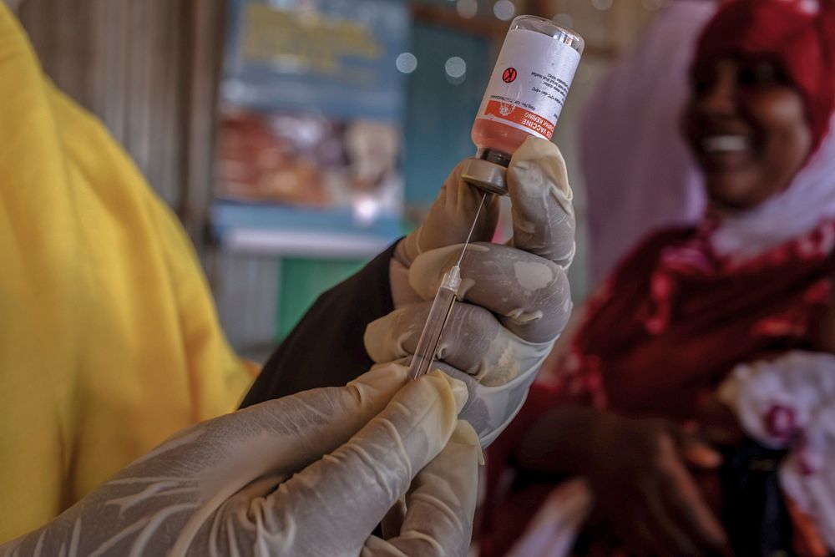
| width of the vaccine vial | 0.020 metres. |
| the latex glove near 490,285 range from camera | 0.291 metres. |
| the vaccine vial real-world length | 0.046 metres. |
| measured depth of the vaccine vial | 0.291 metres. |
